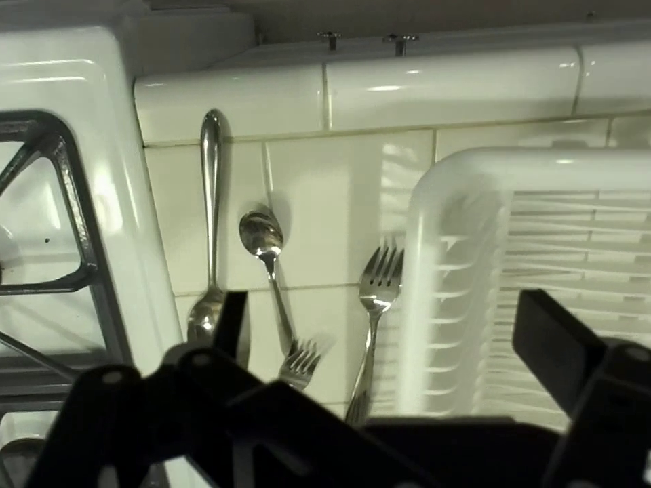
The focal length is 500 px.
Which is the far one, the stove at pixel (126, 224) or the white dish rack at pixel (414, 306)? the stove
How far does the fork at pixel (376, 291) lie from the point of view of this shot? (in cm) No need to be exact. around 37 cm
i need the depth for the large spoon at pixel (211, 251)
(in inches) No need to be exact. around 14 in
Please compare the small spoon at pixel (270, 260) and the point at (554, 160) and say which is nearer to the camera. the point at (554, 160)
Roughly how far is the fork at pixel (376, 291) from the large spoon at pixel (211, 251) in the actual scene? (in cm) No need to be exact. around 12 cm
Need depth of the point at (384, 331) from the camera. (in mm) around 391 mm
